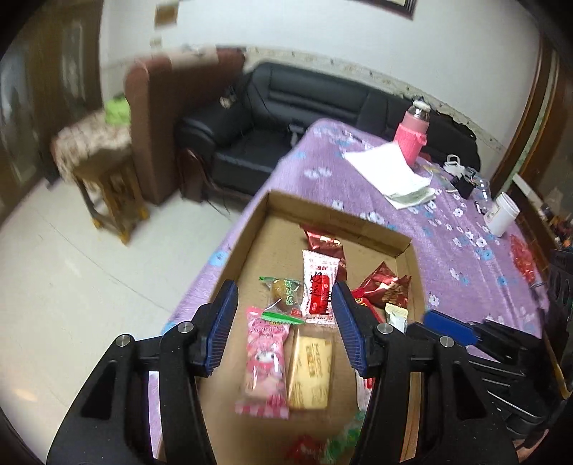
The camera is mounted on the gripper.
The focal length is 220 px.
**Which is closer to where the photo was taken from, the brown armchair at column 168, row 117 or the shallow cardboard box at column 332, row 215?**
I'd say the shallow cardboard box.

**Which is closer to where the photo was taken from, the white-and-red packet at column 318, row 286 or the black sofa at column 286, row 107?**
I'd say the white-and-red packet.

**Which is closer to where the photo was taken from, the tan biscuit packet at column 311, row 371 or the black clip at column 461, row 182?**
I'd say the tan biscuit packet.

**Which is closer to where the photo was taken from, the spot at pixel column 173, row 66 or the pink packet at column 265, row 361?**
I'd say the pink packet at column 265, row 361.

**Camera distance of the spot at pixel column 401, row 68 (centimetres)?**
Approximately 109.0 centimetres.

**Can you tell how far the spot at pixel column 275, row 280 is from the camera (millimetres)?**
It's roughly 210 millimetres from the lens.

